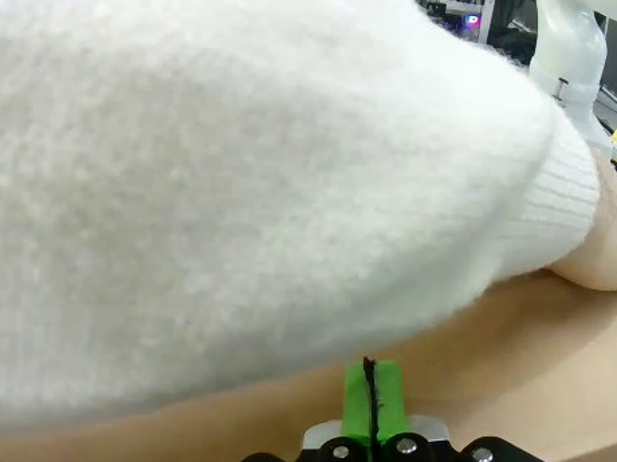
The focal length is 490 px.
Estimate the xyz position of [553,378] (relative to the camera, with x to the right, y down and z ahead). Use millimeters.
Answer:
(96, 58, 169)

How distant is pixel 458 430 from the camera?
0.15 metres

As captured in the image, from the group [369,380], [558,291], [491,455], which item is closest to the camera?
[491,455]

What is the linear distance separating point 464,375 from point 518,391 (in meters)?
0.02

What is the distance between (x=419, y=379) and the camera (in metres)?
0.17

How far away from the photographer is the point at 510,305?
7.73 inches

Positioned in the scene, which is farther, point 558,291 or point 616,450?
point 558,291

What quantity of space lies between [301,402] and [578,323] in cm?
12.7

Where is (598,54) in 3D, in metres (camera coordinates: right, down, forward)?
(0.413, -0.259, 0.579)

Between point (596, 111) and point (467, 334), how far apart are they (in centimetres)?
324.5

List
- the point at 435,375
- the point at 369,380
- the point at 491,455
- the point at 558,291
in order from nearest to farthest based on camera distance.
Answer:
the point at 491,455 < the point at 369,380 < the point at 435,375 < the point at 558,291

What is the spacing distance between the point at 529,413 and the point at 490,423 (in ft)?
0.06

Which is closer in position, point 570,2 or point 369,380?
point 369,380

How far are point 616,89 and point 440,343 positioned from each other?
381.2 centimetres

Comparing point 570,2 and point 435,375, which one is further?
point 570,2

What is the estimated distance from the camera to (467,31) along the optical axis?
215.6 centimetres

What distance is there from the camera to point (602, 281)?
0.19 meters

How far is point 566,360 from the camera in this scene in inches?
6.88

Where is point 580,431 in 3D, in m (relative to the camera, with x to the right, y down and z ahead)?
(0.101, 0.074, 0.150)

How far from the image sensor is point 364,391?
0.13 metres

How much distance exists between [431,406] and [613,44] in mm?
3874

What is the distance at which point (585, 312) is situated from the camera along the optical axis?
0.19 meters

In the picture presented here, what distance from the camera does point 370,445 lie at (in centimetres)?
10.7
